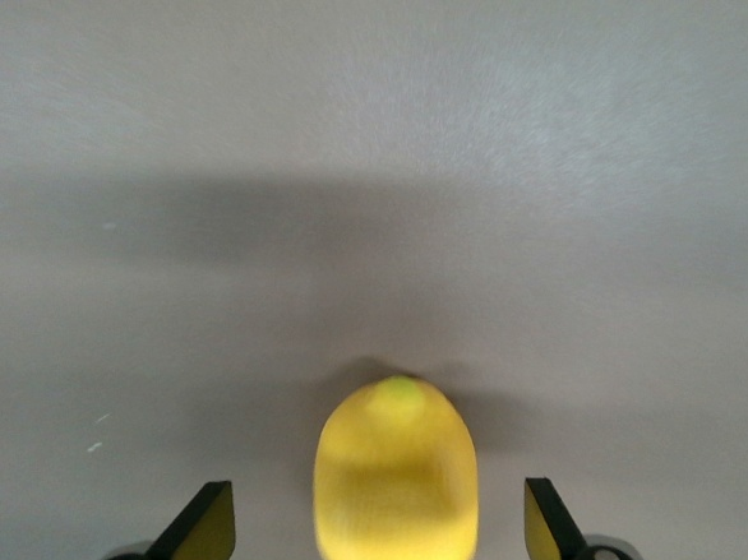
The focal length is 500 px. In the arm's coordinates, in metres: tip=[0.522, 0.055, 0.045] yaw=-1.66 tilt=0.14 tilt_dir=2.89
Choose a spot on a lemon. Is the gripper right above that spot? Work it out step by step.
Lemon: pixel (395, 493)
Going straight down, the gripper lands at: (379, 487)
Offset right in the picture ≈ 0.005 m
Offset up in the picture ≈ -0.002 m
Picture right, in the arm's axes = (cos(yaw), sin(yaw)) = (cos(-1.66), sin(-1.66)) = (-0.089, -0.996)
Picture up, in the arm's axes = (-sin(yaw), cos(yaw)) = (0.996, -0.089)
Move = offset right × picture right + offset up × picture up = 0.005 × (-0.089, -0.996) + (-0.002) × (0.996, -0.089) = (-0.002, -0.005) m
Goal = tip + move = (0.522, 0.055) + (-0.002, -0.005) = (0.520, 0.050) m
Distance to move = √((-0.002)² + (-0.005)²) = 0.005 m
Lined up (within 0.02 m)? 0.005 < 0.02, so yes
